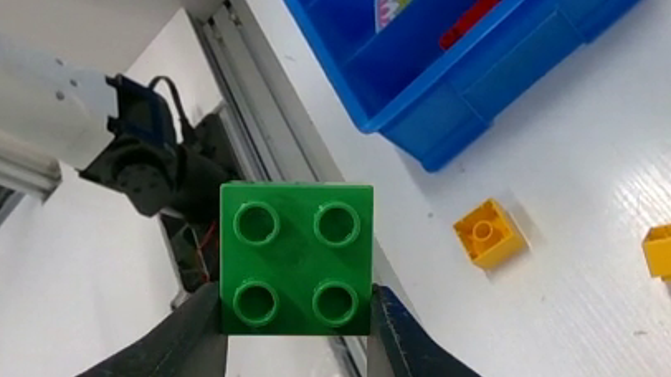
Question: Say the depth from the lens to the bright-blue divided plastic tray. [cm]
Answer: About 40.8 centimetres.

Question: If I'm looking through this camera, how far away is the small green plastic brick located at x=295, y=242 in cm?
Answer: About 13.2 centimetres.

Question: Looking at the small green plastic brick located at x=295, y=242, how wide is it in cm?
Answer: About 3.0 centimetres.

